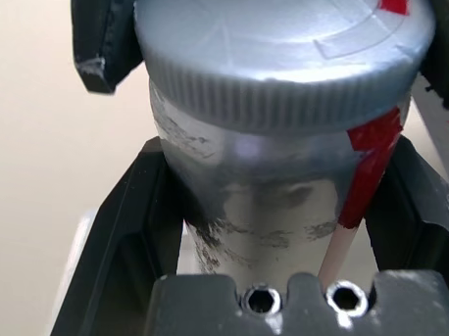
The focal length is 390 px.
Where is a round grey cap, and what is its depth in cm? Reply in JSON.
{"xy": [277, 27], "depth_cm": 7.3}
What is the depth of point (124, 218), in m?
0.09
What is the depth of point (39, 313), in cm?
23.9
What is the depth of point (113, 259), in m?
0.08
